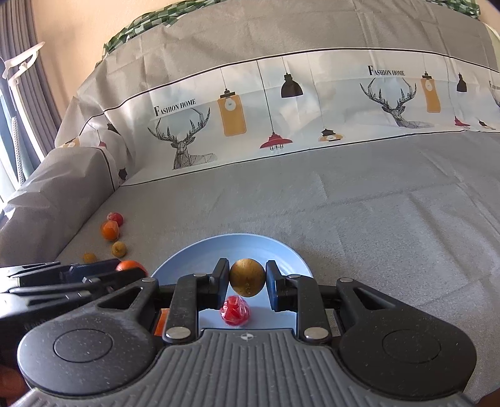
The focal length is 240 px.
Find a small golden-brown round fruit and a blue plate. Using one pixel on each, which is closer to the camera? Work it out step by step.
Small golden-brown round fruit: at (247, 274), depth ≈ 12.4 cm
Blue plate: at (198, 257), depth ≈ 29.7 cm
Compare the depths: 12.4 < 29.7
Closer to the camera: small golden-brown round fruit
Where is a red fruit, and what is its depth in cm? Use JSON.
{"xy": [115, 216], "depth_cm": 42.3}
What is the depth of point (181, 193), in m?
0.485
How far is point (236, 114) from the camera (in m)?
0.590
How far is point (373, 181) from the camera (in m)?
0.362
